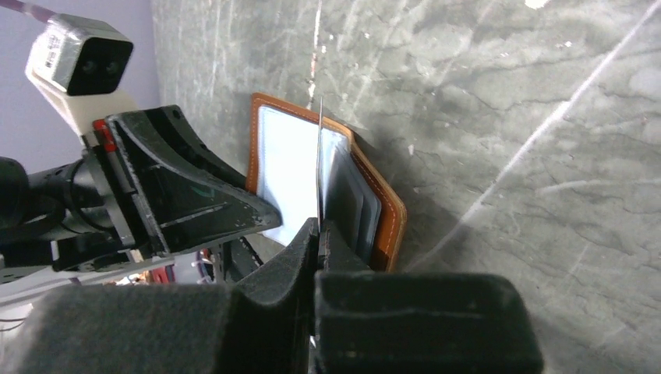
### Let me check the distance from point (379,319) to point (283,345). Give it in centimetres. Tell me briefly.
approx 3.0cm

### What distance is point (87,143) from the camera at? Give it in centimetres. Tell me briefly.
Roughly 20.7cm from the viewpoint.

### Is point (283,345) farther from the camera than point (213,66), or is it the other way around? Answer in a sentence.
Point (213,66) is the farther one.

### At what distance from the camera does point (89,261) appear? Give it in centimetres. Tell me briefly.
Around 33.7cm.

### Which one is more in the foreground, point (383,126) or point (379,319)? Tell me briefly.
point (379,319)

